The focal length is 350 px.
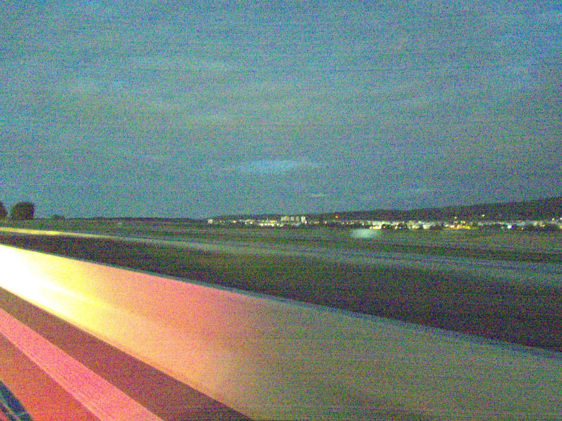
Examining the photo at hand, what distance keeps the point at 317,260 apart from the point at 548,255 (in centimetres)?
1158

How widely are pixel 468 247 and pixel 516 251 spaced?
2.17 meters

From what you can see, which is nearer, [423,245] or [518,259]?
[518,259]

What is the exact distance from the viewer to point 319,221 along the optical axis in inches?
1133

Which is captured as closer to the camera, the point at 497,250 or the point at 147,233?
the point at 497,250

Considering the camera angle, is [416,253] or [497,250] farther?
[416,253]

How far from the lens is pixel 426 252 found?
809 inches

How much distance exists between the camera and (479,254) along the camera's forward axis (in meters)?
18.8

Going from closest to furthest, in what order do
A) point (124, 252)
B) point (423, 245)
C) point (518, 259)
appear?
point (124, 252), point (518, 259), point (423, 245)

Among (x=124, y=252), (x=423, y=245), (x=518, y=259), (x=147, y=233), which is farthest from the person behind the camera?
(x=147, y=233)

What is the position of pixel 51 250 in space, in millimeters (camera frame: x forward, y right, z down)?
(7920, -5272, 893)

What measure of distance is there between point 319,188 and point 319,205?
1351 millimetres

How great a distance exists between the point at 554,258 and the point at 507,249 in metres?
1.90

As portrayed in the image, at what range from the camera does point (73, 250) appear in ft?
26.3

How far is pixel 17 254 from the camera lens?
7.19m

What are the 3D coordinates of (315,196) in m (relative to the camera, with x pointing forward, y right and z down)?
(29.31, 2.86, -1.14)

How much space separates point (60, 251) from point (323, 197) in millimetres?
22226

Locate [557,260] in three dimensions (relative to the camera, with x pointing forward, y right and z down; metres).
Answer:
(16.69, 12.88, 2.25)

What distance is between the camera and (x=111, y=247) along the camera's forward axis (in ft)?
31.2

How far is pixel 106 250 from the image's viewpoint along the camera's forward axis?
8.56 m

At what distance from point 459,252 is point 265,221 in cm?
1820

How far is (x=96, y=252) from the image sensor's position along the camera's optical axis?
24.8ft

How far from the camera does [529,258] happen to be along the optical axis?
1741cm
